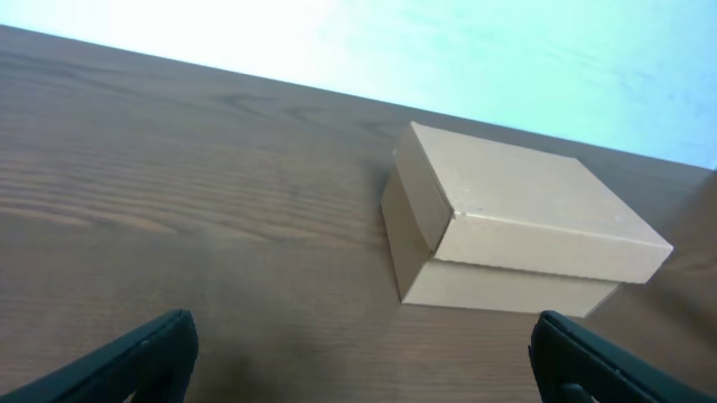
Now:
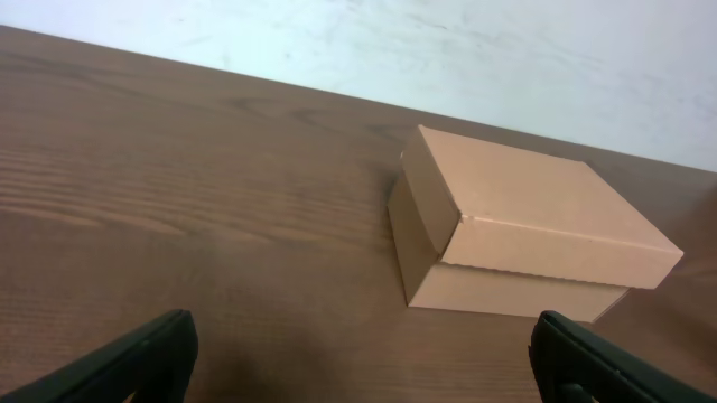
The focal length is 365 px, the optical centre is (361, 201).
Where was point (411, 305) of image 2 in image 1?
[405, 301]
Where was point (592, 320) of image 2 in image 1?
[584, 315]
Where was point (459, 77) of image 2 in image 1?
[452, 74]
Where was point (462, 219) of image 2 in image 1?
[454, 216]
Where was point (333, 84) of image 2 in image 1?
[326, 81]
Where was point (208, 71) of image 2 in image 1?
[200, 68]
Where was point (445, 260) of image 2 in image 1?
[438, 256]
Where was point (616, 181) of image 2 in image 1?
[608, 178]
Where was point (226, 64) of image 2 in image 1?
[218, 61]
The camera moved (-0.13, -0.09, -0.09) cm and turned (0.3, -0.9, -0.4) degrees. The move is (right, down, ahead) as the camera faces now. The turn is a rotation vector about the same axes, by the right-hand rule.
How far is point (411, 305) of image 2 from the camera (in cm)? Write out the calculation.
Same point in image 1: (405, 301)
Lens distortion: small
With the camera's turn undone = (405, 301) rotated by (-0.3, 0.9, 0.4) degrees = (410, 304)
Disparity in x = 410 - 411 = -1 px, too small to triangulate
Depth ≈ 30.3 cm
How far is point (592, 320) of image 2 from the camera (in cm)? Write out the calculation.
Same point in image 1: (584, 315)
Lens distortion: small
With the camera's turn undone = (584, 315) rotated by (-0.3, 0.9, 0.4) degrees = (592, 320)
Disparity in x = 592 - 592 = 0 px, too small to triangulate
Depth ≈ 34.7 cm
